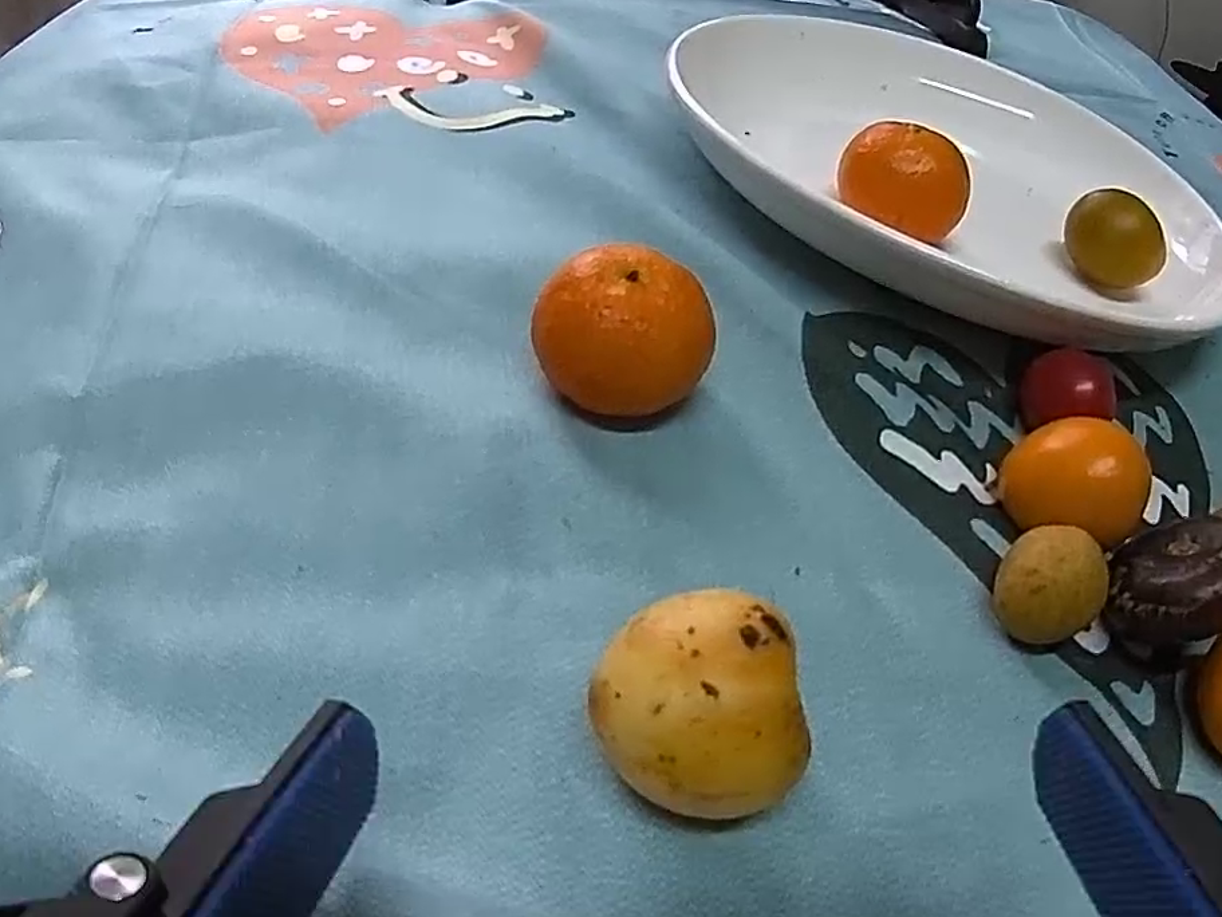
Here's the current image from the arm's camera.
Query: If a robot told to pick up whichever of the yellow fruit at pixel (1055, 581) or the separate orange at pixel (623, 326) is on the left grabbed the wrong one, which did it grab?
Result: the yellow fruit
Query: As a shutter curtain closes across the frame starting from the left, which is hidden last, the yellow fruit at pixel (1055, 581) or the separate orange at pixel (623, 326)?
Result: the yellow fruit
